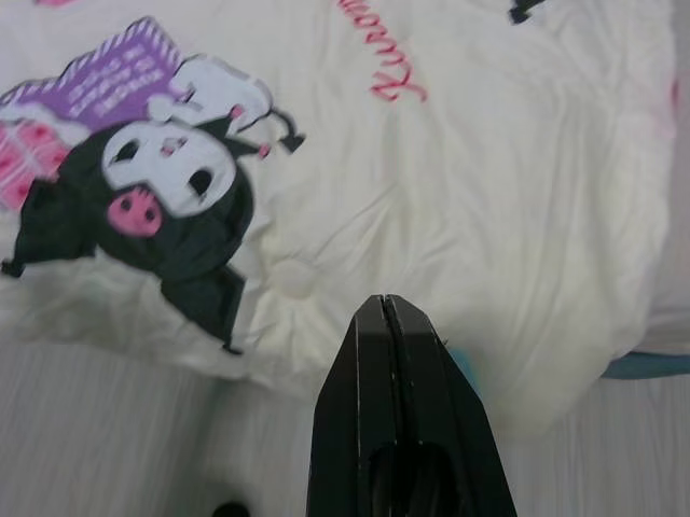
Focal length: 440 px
Query: open gripper how much for the pink snout at pixel [135, 214], in cm?
Result: 4.0 cm.
